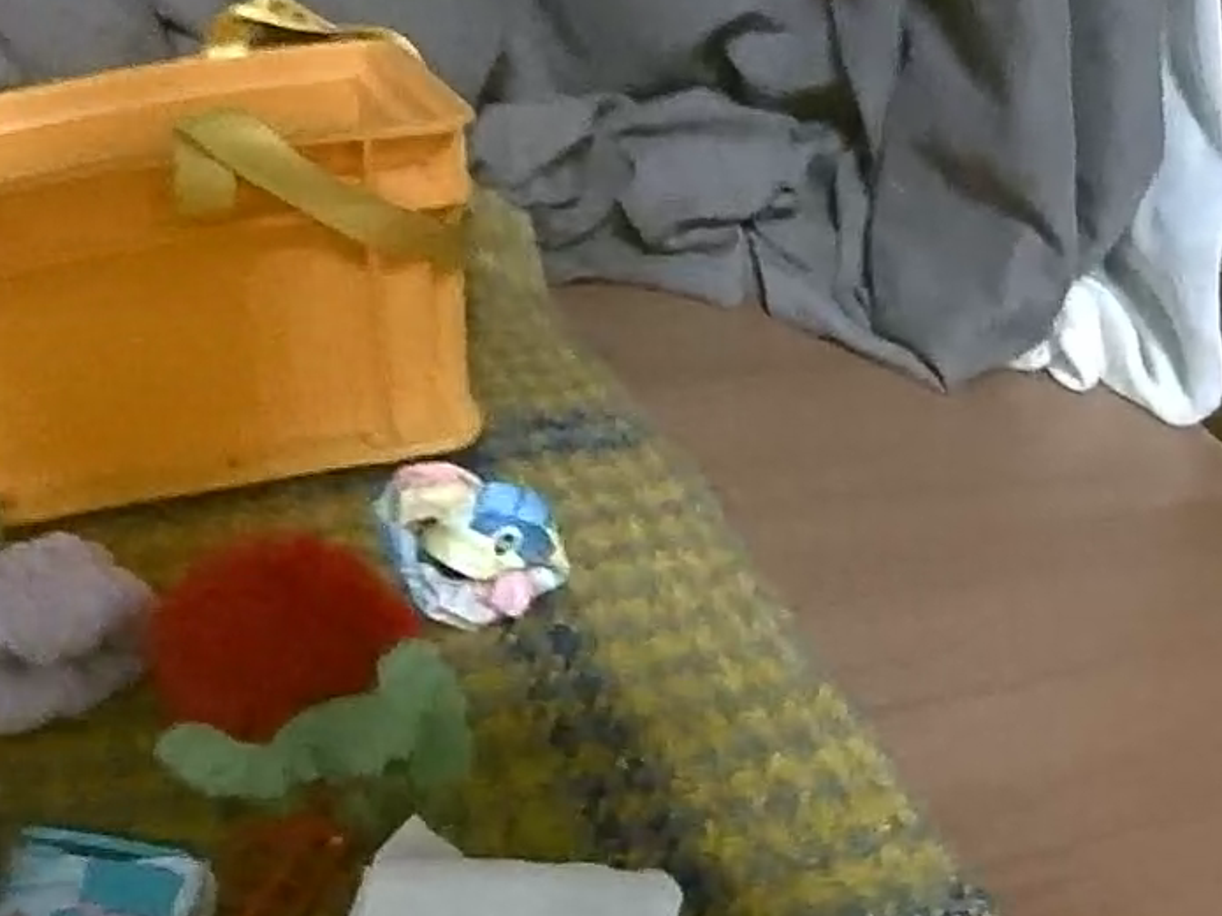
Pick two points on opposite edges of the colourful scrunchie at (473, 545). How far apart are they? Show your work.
Physical size ≈ 5.6 cm
Edge pixels: (449, 463), (498, 625)
Size in pixels = sqrt((498 - 449)^2 + (625 - 463)^2) = 169 px
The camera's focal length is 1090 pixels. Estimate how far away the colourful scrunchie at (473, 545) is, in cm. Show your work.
Depth = focal length * physical size / size in pixels = 1090 * 5.6 / 169 = 36.1 cm
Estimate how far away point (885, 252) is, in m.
0.514
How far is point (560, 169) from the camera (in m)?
0.588
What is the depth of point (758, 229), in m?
0.558
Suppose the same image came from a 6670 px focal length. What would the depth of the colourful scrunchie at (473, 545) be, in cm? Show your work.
Depth = focal length * physical size / size in pixels = 6670 * 5.6 / 169 = 221.0 cm
